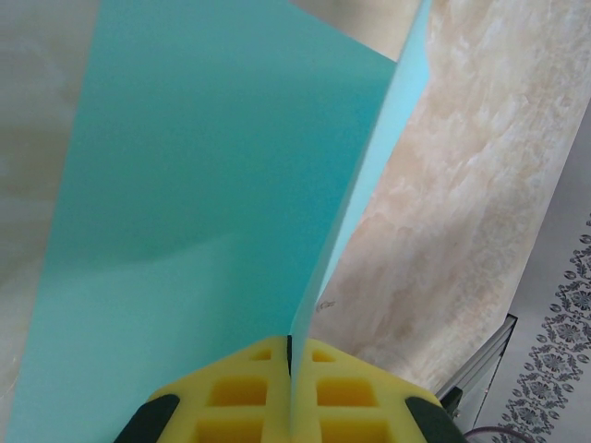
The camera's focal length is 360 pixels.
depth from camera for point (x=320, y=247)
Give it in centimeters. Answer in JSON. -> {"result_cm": 16.2}
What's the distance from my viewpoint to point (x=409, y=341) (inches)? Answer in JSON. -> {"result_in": 11.5}
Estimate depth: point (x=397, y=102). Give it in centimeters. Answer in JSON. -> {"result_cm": 15.7}
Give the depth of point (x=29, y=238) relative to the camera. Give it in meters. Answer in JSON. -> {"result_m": 0.086}
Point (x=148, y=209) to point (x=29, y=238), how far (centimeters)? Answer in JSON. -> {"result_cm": 2.9}
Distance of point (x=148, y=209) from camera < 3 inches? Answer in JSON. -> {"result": false}
